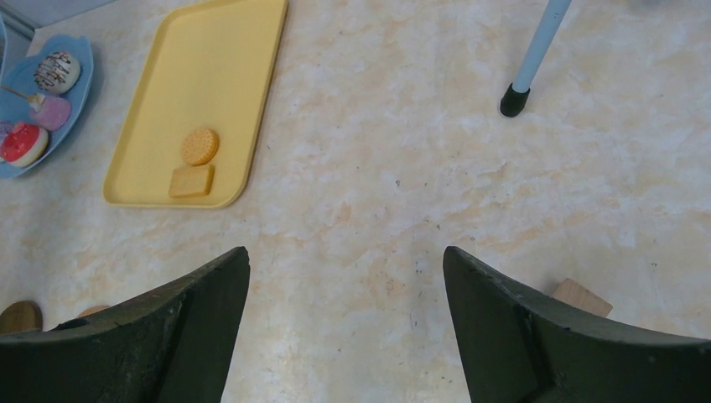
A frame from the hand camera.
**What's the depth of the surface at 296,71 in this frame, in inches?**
16.7 inches

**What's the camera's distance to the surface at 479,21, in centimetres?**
35.9 centimetres

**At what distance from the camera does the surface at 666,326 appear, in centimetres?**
23.5 centimetres

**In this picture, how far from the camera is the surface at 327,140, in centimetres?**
37.7 centimetres

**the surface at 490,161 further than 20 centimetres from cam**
yep

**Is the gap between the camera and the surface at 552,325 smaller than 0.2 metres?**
yep

